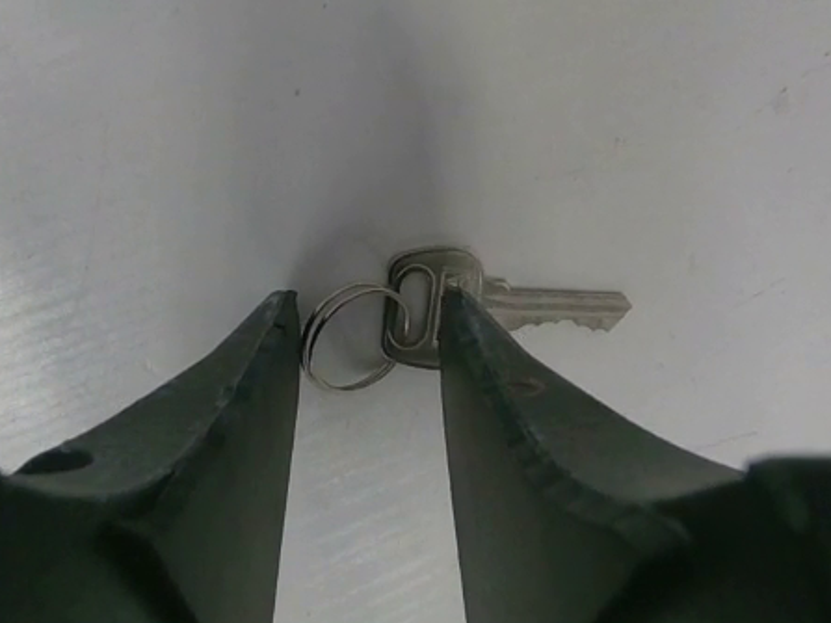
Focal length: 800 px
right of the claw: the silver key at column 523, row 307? Yes
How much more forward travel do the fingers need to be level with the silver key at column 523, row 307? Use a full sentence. Depth-wise, along the approach, the silver key at column 523, row 307 lies in front of the fingers by 0.3 inches.
